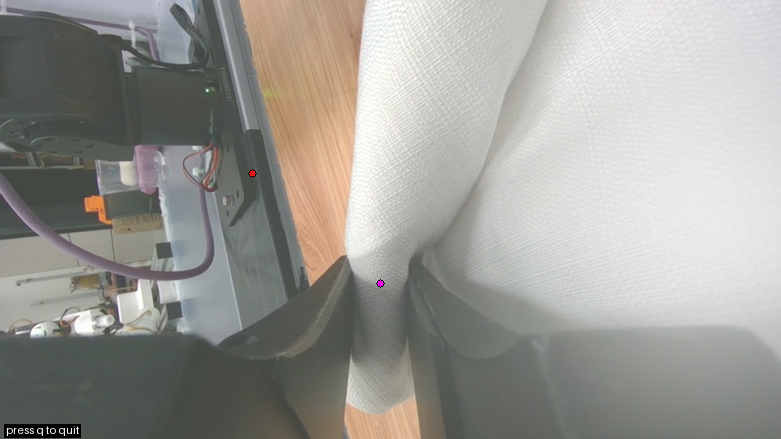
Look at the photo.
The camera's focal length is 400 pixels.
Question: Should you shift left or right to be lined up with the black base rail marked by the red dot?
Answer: left

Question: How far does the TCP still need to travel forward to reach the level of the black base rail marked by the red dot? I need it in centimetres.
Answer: 13.5 cm

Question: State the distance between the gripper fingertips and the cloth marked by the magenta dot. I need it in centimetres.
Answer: 2.7 cm

